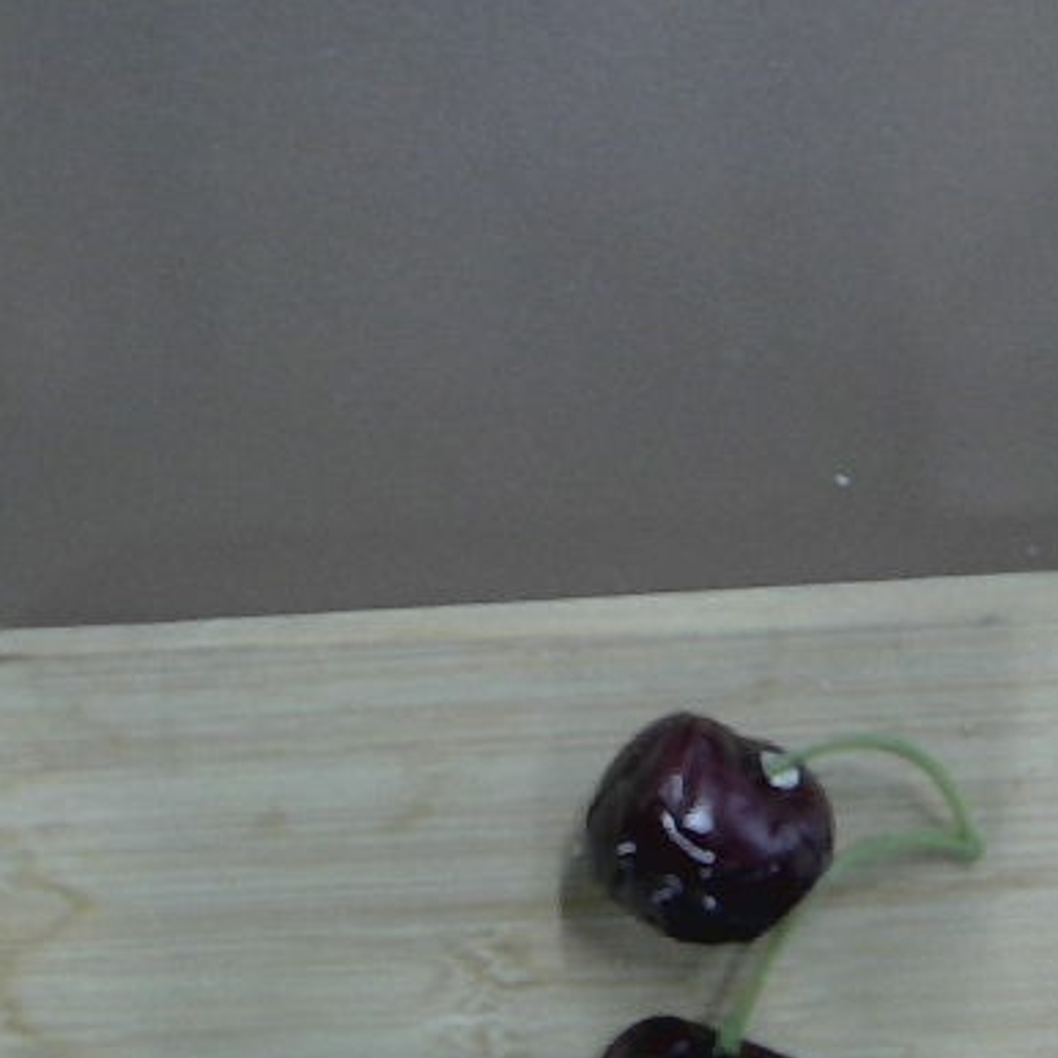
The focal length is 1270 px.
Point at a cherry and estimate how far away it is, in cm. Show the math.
Pixel: (708, 834)
Edges: (607, 768), (803, 893)
Span in the image = √((803 - 607)² + (893 - 768)²) = 232 px
Real span ≈ 2.7 cm
Depth = focal length · real span / span in the image = 1270 · 2.7 / 232 = 14.8 cm
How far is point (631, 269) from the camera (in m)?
0.190
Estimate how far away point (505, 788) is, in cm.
16.9
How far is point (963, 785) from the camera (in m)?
0.169
